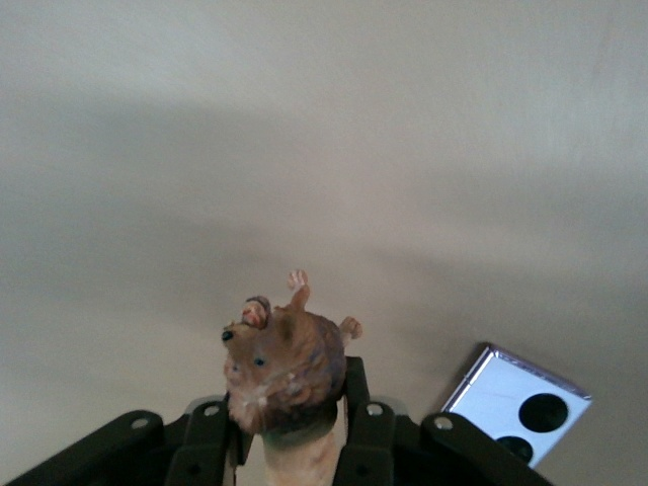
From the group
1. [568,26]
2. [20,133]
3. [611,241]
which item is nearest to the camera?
[568,26]

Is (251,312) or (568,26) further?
(568,26)

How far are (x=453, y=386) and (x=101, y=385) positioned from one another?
0.900 feet

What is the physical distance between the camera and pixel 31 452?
1.143 ft

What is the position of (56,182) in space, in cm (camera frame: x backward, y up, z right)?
(-26.5, 4.4, -18.5)

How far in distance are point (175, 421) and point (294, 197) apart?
156 millimetres

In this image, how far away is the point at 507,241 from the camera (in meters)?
0.240

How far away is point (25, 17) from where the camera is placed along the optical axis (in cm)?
23.5

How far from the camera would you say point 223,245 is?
0.264m

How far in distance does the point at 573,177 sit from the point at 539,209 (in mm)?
25

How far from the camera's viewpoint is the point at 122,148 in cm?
25.2

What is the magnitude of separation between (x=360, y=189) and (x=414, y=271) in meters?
0.063

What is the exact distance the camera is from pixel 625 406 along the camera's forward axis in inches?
10.41

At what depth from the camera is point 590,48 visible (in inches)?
8.04

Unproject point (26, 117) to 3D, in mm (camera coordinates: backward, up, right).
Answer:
(-254, 84, -196)

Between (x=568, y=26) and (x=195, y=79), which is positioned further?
(x=195, y=79)

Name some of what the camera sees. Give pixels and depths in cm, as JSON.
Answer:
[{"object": "lion statue", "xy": [285, 366], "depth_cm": 10.6}]

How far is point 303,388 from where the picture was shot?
108 millimetres
